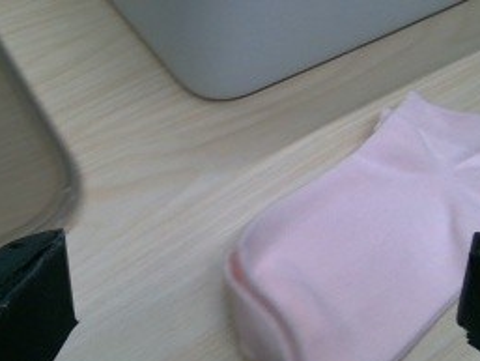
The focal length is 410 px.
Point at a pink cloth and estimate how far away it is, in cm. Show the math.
Location: (344, 268)
Edge pixels: (331, 169), (445, 309)
Apparent size = √((445 - 331)² + (309 - 169)²) = 181 px
Actual size ≈ 8.6 cm
Distance from the camera = focal length · actual size / apparent size = 410 · 8.6 / 181 = 19.5 cm
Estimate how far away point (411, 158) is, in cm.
21.8
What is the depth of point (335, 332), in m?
0.169
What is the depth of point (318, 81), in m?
0.248
